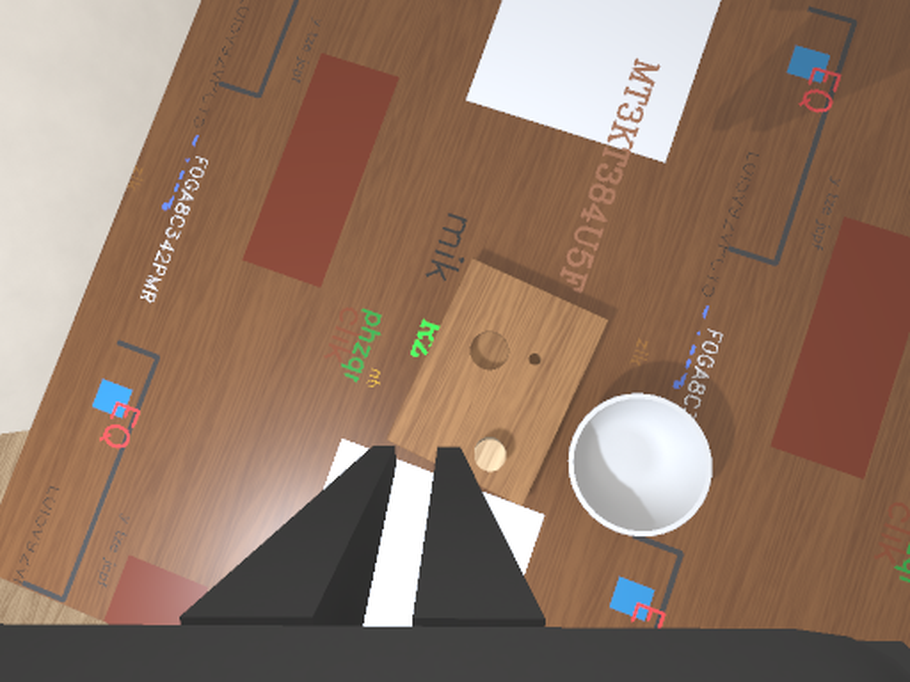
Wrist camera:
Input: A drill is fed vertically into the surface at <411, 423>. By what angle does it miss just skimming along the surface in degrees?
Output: 90 deg
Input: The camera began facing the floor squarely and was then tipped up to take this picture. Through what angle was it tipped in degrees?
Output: 5 deg
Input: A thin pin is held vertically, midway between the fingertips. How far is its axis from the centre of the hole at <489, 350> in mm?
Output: 42 millimeters
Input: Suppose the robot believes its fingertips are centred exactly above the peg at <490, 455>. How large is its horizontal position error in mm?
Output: 38 millimeters
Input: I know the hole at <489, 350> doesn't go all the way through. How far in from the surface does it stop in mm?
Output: 8 millimeters
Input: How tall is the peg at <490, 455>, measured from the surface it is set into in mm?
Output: 9 millimeters
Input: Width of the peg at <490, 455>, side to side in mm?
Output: 20 millimeters
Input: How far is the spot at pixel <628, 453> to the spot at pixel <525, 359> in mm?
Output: 90 millimeters
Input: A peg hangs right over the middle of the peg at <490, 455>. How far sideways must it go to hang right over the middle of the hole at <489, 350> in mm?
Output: 65 millimeters
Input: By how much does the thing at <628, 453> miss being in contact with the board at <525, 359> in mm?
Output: 12 millimeters
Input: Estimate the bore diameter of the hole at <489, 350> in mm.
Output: 25 millimeters
